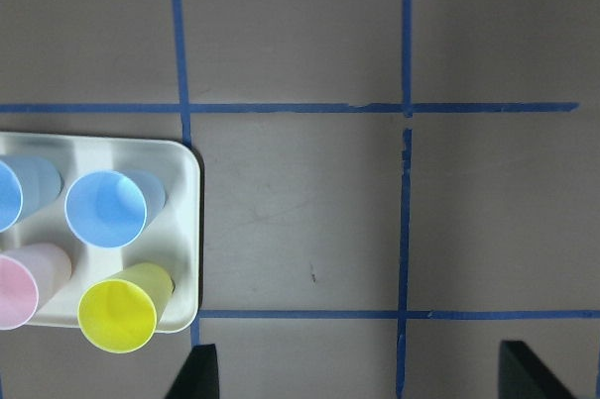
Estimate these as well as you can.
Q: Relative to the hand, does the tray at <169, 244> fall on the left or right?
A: Left.
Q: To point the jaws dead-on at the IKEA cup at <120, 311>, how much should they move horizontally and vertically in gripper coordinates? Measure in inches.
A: 9.1 inches left; 4.5 inches down.
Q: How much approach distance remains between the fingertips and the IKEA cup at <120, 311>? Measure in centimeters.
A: 32.3 centimeters.
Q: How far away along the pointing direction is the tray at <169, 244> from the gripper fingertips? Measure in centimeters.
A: 35.5 centimeters.
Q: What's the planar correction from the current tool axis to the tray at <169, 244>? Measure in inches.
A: 7.3 inches left; 1.9 inches down.
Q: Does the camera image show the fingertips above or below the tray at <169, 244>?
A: Below.
